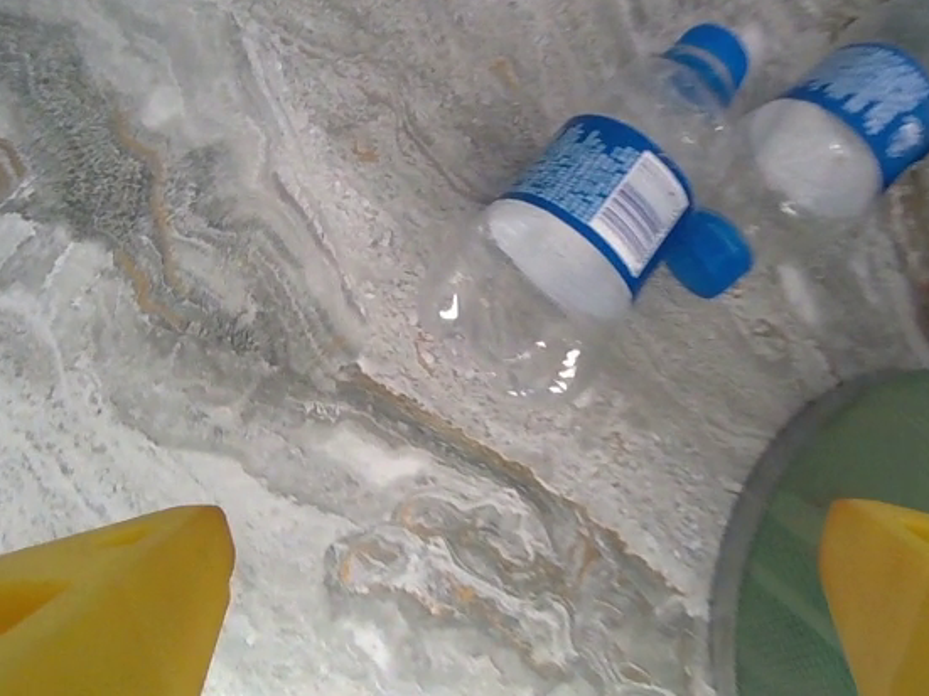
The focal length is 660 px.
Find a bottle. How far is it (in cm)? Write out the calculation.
Pixel: (912, 71)
Endpoints: (785, 93), (877, 198)
Apparent span = sqrt((877 - 785)^2 + (198 - 93)^2) = 140 px
Physical span ≈ 5.3 cm
Depth = focal length * physical span / apparent span = 660 * 5.3 / 140 = 25.0 cm
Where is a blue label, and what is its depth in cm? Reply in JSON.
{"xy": [874, 88], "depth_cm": 24.2}
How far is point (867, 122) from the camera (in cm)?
23.8
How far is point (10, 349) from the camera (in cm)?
19.6
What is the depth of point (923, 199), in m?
0.32
